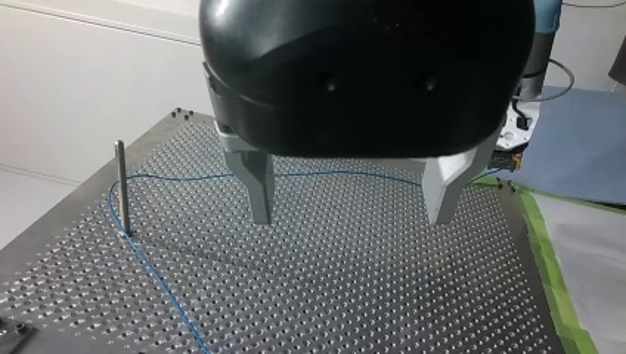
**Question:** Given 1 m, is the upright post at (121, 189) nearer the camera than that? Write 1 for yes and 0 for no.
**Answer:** 1

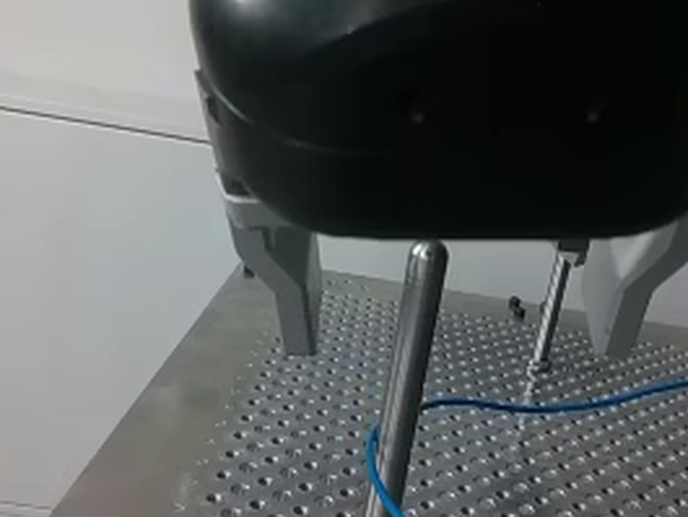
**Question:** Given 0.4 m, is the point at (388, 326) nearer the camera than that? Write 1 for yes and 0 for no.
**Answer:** 0

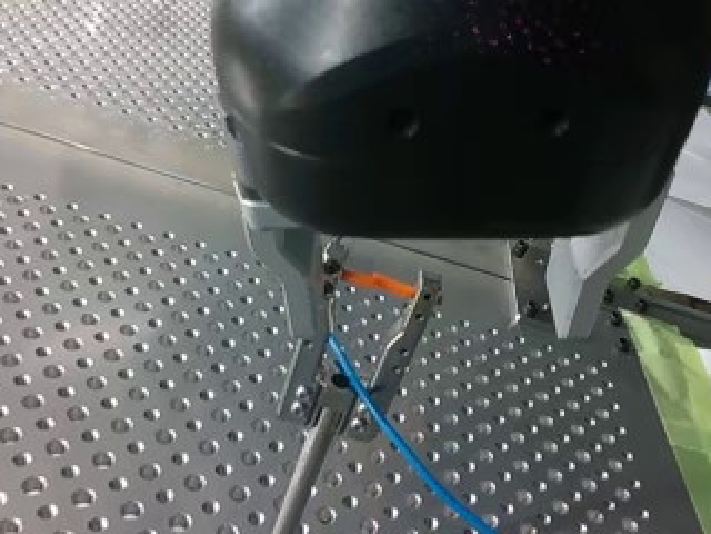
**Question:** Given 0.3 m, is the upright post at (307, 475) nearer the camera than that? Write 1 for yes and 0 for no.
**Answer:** 1

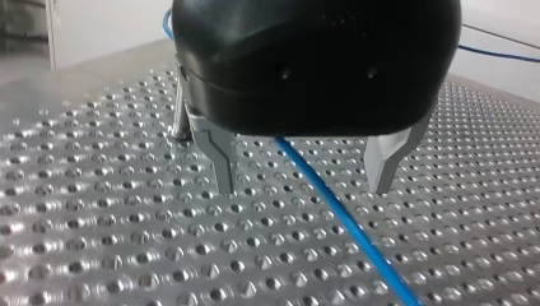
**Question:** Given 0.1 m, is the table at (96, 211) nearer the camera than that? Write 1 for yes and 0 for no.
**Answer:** 0

